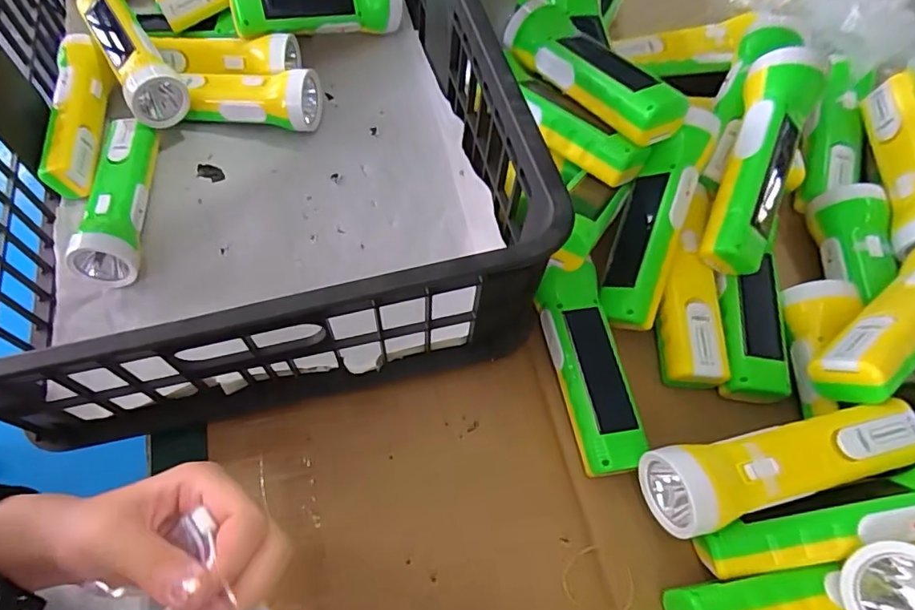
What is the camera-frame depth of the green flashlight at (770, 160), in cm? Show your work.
Edges: (798, 45), (720, 273)
Actual span across the view: about 18.3 cm
Span in the image = sqrt((798 - 720)^2 + (273 - 45)^2) = 241 px
Focal length: about 530 px
Distance = focal length * actual span / span in the image = 530 * 18.3 / 241 = 40.2 cm
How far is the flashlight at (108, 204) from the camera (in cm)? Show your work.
Edges: (148, 128), (95, 284)
Actual span across the view: about 14.5 cm
Span in the image = sqrt((148 - 95)^2 + (284 - 128)^2) = 165 px
Distance = focal length * actual span / span in the image = 530 * 14.5 / 165 = 46.6 cm
